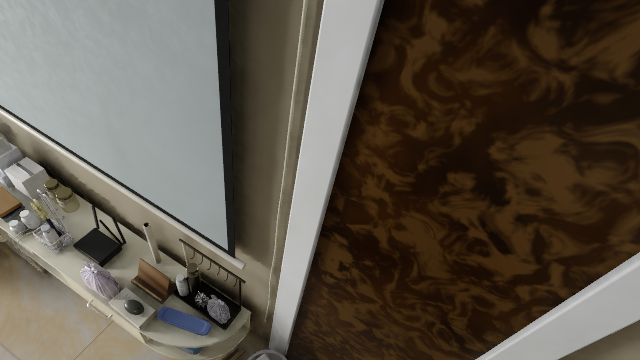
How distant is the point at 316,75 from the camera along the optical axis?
713mm

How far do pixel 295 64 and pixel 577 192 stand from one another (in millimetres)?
543

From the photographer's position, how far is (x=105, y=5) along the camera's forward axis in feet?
2.798

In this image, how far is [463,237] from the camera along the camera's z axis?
80.6 centimetres

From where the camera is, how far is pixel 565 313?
762mm

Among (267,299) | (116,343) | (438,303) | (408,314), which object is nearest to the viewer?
(438,303)

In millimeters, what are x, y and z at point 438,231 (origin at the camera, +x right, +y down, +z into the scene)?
(256, 111, 833)

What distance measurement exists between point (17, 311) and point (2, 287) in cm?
16.8

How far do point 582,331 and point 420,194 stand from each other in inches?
16.44

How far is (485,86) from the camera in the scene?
1.932ft

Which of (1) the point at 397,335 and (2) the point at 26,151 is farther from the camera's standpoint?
(2) the point at 26,151

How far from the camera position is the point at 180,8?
0.742 metres

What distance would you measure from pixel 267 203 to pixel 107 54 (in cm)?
56.5

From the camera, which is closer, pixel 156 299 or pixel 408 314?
pixel 408 314

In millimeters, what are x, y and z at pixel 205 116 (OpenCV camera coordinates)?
(-273, -151, 919)

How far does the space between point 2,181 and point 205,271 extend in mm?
1112

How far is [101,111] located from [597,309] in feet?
4.425

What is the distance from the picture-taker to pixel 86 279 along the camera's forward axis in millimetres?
1542

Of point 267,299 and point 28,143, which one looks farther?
point 28,143

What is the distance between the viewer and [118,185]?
1.486 metres

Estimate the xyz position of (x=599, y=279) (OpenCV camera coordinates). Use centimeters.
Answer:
(50.4, 17.9, 69.6)

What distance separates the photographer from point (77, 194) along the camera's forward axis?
6.772 feet

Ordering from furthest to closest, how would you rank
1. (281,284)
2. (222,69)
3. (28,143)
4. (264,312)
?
(28,143) → (264,312) → (281,284) → (222,69)
